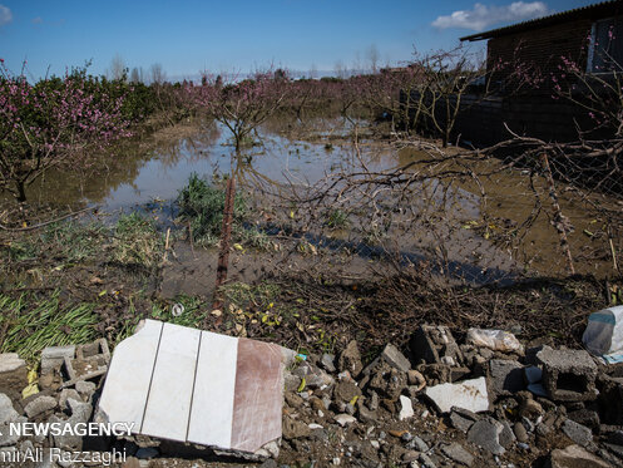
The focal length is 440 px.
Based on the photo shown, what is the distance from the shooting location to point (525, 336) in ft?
12.0

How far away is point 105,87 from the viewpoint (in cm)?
1557

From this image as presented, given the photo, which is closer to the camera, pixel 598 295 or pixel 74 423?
pixel 74 423

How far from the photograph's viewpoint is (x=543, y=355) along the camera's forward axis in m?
2.95

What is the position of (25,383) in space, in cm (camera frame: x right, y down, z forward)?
(-199, 104, 296)

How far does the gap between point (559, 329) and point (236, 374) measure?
2635 millimetres

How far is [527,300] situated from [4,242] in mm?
5704

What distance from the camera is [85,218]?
694 cm

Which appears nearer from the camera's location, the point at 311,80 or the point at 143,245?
the point at 143,245

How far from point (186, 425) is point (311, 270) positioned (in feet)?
8.10

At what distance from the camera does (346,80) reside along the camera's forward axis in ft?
109

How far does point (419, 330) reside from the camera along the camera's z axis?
345cm

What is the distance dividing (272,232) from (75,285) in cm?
286

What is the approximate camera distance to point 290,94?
2249cm

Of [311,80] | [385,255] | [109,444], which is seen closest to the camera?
[109,444]

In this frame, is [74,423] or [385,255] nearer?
[74,423]

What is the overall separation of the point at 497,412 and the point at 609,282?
2170 millimetres

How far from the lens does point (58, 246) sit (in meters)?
5.01

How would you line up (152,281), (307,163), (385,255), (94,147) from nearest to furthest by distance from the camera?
1. (152,281)
2. (385,255)
3. (94,147)
4. (307,163)

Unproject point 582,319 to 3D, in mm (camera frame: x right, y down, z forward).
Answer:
(2183, 687, 3686)

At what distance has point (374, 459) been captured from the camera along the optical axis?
2544mm

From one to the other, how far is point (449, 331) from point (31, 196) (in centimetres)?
824

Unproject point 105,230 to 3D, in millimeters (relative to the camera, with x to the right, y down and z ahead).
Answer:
(-2794, -53, 5823)
